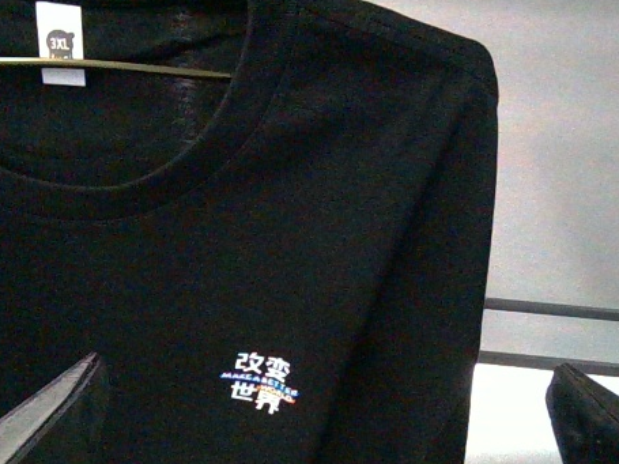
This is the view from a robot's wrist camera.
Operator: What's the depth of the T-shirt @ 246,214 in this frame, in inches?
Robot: Depth: 9.9 inches.
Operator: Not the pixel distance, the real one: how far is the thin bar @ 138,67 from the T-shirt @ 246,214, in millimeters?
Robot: About 79 millimeters.
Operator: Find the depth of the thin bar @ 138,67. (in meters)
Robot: 0.234 meters or so.
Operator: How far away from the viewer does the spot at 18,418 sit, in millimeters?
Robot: It's about 75 millimeters away.
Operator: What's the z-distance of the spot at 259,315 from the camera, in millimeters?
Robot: The camera is 270 millimeters from the spot at 259,315.
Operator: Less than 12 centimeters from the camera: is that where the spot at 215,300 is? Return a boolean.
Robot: False
